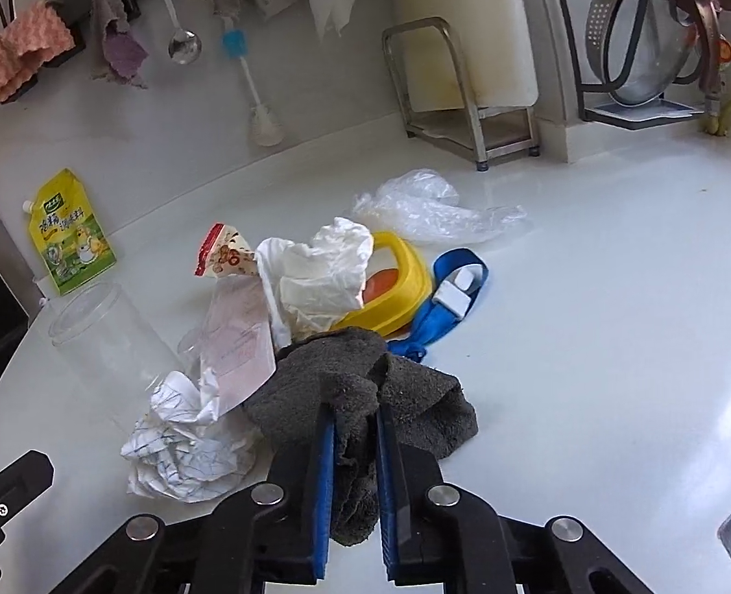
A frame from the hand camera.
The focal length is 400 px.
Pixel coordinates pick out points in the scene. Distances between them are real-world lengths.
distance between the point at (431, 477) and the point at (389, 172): 16.6 inches
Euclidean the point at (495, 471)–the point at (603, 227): 8.3 inches
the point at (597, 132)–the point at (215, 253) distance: 15.6 inches
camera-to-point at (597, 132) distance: 13.8 inches
